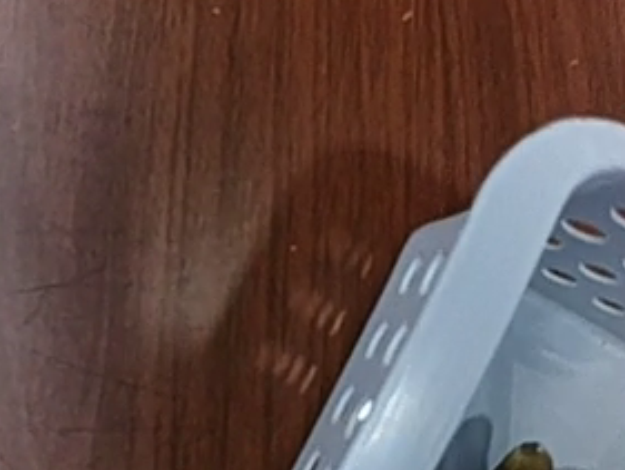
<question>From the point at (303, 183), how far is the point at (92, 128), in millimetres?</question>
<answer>50 mm.</answer>
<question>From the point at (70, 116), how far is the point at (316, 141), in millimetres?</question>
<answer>57 mm.</answer>
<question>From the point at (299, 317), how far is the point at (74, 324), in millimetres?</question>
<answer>51 mm.</answer>
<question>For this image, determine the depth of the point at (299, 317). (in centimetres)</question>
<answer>17.0 cm.</answer>
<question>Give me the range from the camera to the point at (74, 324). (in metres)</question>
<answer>0.161 m.</answer>
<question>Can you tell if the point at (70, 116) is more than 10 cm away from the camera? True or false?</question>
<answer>True.</answer>
